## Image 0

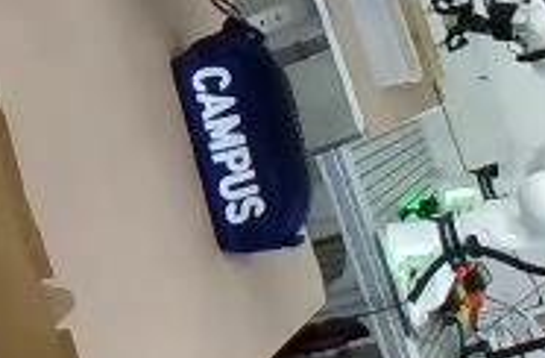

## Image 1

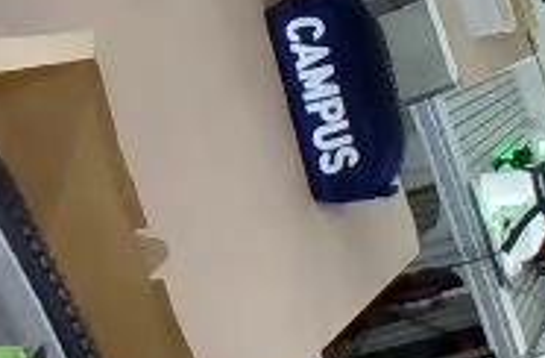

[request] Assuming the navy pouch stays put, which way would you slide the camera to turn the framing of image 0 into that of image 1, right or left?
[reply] left
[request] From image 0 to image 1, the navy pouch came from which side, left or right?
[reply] left
